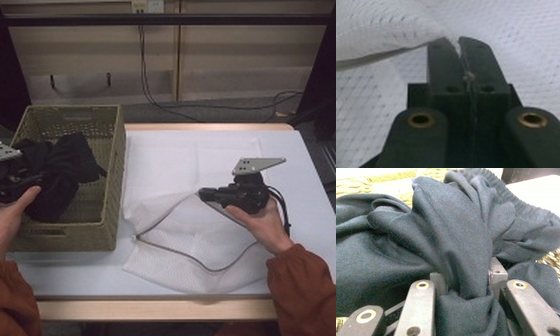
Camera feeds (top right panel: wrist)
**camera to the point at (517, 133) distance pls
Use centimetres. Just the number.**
7

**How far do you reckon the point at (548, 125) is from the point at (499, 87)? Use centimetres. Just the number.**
2

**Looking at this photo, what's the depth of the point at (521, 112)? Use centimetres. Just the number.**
8

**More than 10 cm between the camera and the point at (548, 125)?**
no

